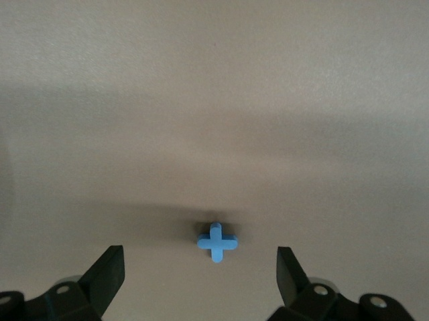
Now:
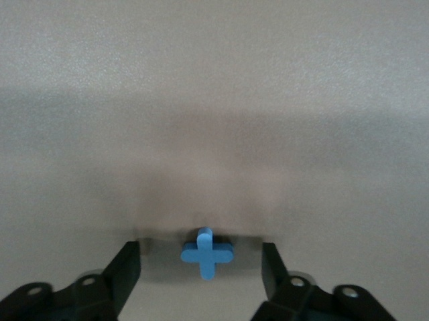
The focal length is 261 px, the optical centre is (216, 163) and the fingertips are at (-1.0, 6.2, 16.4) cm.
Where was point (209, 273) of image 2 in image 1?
[218, 257]
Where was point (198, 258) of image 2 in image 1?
[209, 245]
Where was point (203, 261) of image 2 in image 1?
[213, 248]
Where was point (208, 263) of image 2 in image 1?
[217, 250]
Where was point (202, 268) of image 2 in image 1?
[213, 253]
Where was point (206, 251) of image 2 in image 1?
[216, 240]
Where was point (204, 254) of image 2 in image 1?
[215, 243]
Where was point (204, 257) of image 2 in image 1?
[214, 245]
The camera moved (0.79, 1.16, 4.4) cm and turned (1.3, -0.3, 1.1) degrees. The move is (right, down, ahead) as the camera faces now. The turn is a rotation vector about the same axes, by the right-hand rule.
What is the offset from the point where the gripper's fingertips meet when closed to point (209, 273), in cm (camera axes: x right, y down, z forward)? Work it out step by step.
In image 1: (218, 257)
Lens distortion: small
Without the rotation = (218, 257) rotated by (-1.3, 0.3, -1.1) degrees = (221, 264)
Parallax in x = 221 − 209 = 12 px
Pixels from centre = 221 − 216 = 5 px
Depth = (focal length × move right − pixels from centre × move ahead) ÷ parallax = (261 × 0.79 − 5 × 4.4) ÷ 12 = (206.19 − 22) ÷ 12 = 184.19 ÷ 12 = 15.3 cm
Right of the camera = (x − centre x) × depth ÷ focal length = (209 − 216) × 15.3 ÷ 261 = -0.4 cm
Down from the camera = (y − centre y) × depth ÷ focal length = (273 − 163) × 15.3 ÷ 261 = 6.4 cm
Offset = (right, down, depth) − fingertips = (-0.4, 6.4, 15.3) − (-1.0, 6.2, 16.4) = (0.6, 0.2, -1.1) cm
Between the fingers? yes
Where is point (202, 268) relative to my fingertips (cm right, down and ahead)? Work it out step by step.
In image 1: (213, 253)
Lens distortion: small
Without the rotation = (213, 253) rotated by (-1.3, 0.3, -1.1) degrees = (216, 260)
Parallax in x = 216 − 202 = 14 px
Pixels from centre = 216 − 216 = 0 px
Depth = (focal length × move right − pixels from centre × move ahead) ÷ parallax = (261 × 0.79 − 0 × 4.4) ÷ 14 = (206.19 − 0) ÷ 14 = 206.19 ÷ 14 = 14.7 cm
Right of the camera = (x − centre x) × depth ÷ focal length = (202 − 216) × 14.7 ÷ 261 = -0.8 cm
Down from the camera = (y − centre y) × depth ÷ focal length = (268 − 163) × 14.7 ÷ 261 = 5.9 cm
Offset = (right, down, depth) − fingertips = (-0.8, 5.9, 14.7) − (-1.0, 6.2, 16.4) = (0.2, -0.3, -1.7) cm
Between the fingers? yes
